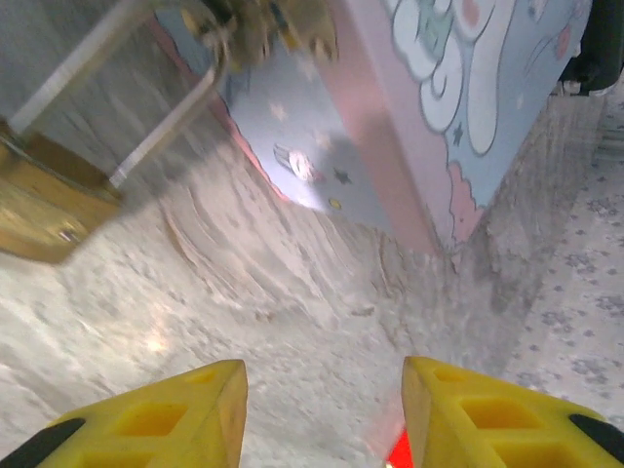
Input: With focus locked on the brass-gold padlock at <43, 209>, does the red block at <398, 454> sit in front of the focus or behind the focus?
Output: behind the focus
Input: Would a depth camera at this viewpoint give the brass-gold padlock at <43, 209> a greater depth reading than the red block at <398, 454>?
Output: no
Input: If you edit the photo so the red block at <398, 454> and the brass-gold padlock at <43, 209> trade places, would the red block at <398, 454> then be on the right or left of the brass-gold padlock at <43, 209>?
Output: left
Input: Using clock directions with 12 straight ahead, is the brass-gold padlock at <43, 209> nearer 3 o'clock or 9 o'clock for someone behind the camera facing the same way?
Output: 9 o'clock
